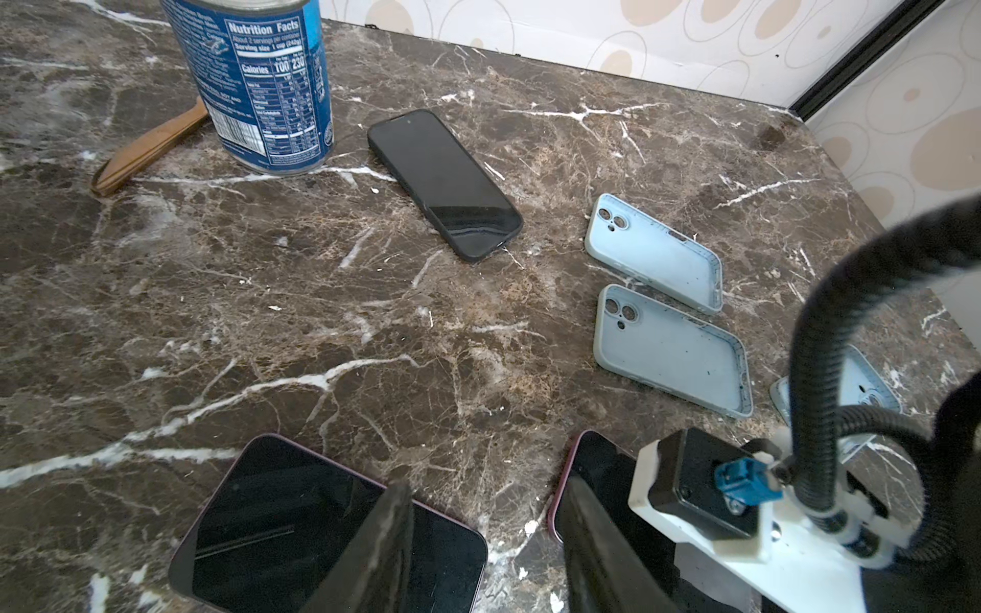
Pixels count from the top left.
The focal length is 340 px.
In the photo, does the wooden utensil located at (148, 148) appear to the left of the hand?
yes
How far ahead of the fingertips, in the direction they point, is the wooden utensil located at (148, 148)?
about 206mm
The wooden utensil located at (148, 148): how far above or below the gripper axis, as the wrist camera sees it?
up 72mm
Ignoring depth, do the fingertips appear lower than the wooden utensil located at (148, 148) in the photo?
yes
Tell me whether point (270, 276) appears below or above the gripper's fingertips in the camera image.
above
